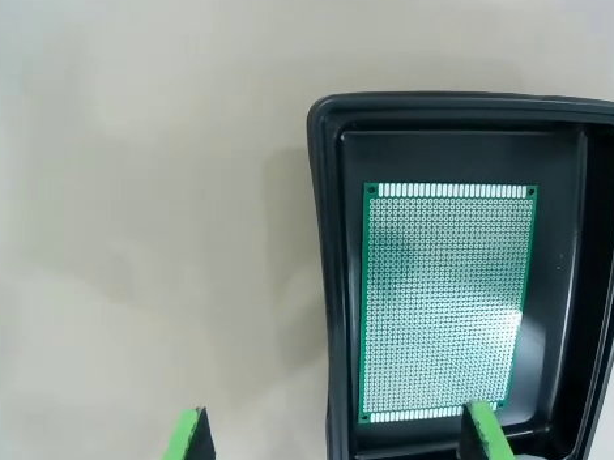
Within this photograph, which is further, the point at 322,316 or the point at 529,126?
the point at 322,316

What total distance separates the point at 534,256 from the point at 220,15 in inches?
6.92

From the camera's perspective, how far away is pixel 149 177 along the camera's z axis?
0.629 feet

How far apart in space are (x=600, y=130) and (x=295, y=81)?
0.132 metres

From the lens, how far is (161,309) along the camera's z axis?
0.677 ft

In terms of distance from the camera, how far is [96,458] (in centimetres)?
22.7

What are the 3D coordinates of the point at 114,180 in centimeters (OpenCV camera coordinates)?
(-8.3, -2.2, 19.1)

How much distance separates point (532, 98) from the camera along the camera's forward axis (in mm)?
157

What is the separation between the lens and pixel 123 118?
18.5cm

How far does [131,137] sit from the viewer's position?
0.615ft

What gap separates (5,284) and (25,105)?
0.087m

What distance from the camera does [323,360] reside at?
215 millimetres

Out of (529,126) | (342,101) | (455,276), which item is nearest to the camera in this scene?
(342,101)

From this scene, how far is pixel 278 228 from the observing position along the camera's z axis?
7.85 inches

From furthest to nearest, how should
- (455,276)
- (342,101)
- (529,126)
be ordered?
(455,276) → (529,126) → (342,101)

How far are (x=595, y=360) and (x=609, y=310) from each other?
2.7cm

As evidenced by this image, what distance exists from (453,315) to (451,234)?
4.0 centimetres

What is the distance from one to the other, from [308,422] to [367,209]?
112 millimetres

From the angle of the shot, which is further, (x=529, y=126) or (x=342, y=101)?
(x=529, y=126)

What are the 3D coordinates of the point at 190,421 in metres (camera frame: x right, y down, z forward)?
(-0.035, 0.055, 0.127)

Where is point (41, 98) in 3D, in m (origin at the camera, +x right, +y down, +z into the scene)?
(-0.118, -0.060, 0.181)

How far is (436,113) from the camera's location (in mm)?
161
